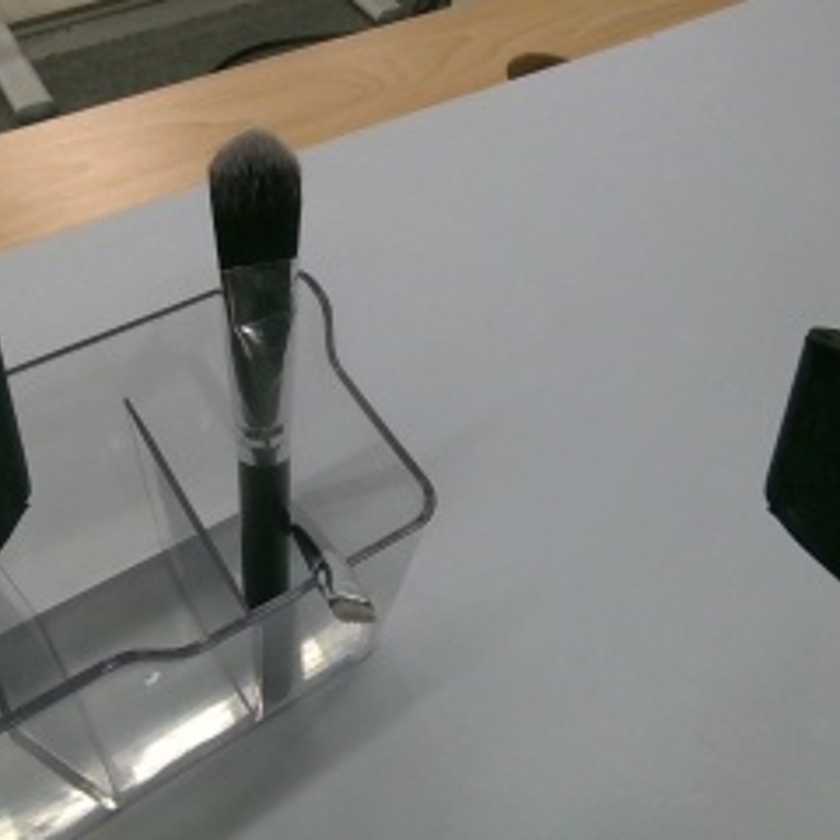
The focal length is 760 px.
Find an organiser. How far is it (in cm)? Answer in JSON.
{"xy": [103, 670], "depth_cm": 11.6}
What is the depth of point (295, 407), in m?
0.180
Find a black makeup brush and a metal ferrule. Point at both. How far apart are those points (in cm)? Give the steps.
Black makeup brush: at (253, 166), depth ≈ 14.3 cm
Metal ferrule: at (257, 285), depth ≈ 15.2 cm
Gap across the image ≈ 2.1 cm
Depth gap = 15.2 - 14.3 = 0.9 cm
Total distance = sqrt(gap across the image^2 + depth gap^2) = sqrt(2.1^2 + 0.9^2) = 2.3 cm
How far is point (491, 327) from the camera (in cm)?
29.5
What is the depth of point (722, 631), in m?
0.233
